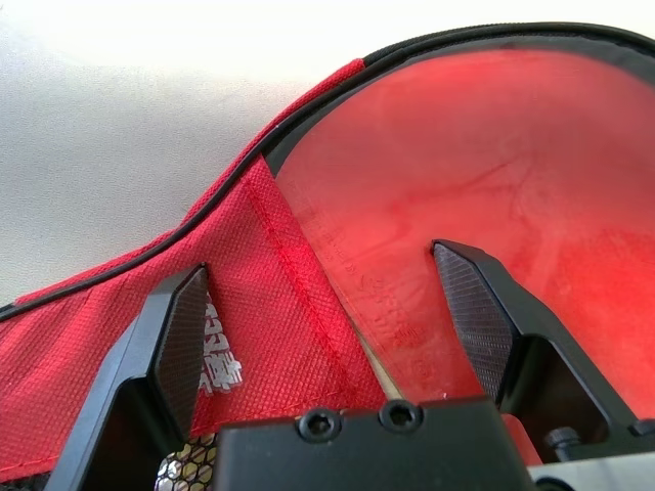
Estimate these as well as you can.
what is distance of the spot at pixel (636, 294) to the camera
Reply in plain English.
The camera is 5.0 inches from the spot at pixel (636, 294).

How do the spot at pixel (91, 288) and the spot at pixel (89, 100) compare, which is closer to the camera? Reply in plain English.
The spot at pixel (91, 288) sits closer.

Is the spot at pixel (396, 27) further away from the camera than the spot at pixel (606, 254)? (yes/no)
yes

